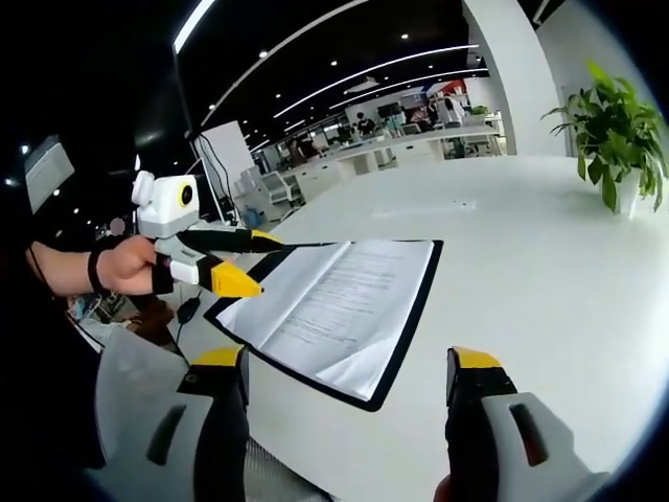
[request] What's the distance to the surface at (332, 134) from the camera position?
A) 269 cm
B) 143 cm
C) 506 cm
[reply] C
[request] What's the depth to the surface at (456, 328)?
A) 10 cm
B) 6 cm
C) 15 cm
D) 23 cm
[reply] D
[request] what depth is the surface at (365, 293) at
A) 49 cm
B) 33 cm
C) 74 cm
D) 111 cm
[reply] B
[request] Depth estimate for the surface at (193, 323), please.
A) 28 cm
B) 44 cm
[reply] B
[request] What's the depth of the surface at (419, 269) in this frame?
A) 20 cm
B) 34 cm
[reply] B
[request] Tell me the distance from the camera to the surface at (234, 80).
A) 493 cm
B) 59 cm
C) 120 cm
D) 243 cm
[reply] D
[request] Distance of the surface at (190, 331) from the lens?
A) 25 cm
B) 69 cm
C) 42 cm
[reply] C
